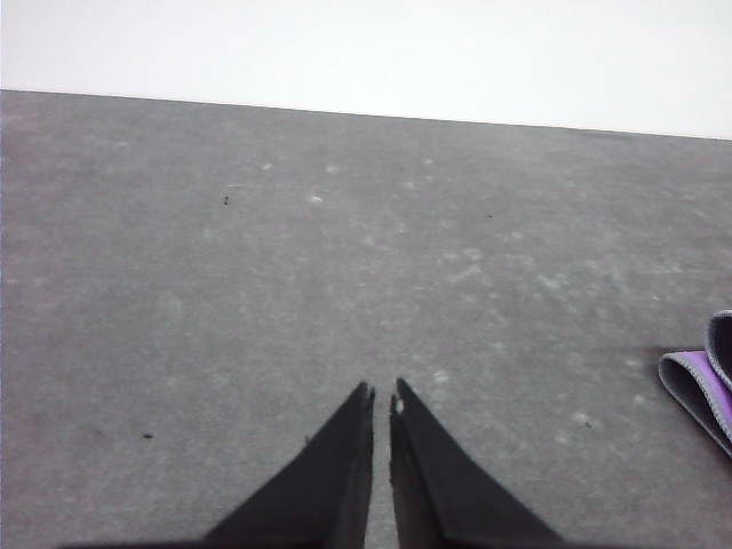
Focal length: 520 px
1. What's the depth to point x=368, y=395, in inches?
~4.6 inches
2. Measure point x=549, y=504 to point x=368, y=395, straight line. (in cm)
~16.4 centimetres
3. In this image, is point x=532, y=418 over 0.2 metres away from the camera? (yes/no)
yes
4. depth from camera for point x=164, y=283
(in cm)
~34.5 centimetres
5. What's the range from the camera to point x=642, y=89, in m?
~0.739 metres
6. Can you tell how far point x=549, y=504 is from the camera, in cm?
~23.7 centimetres
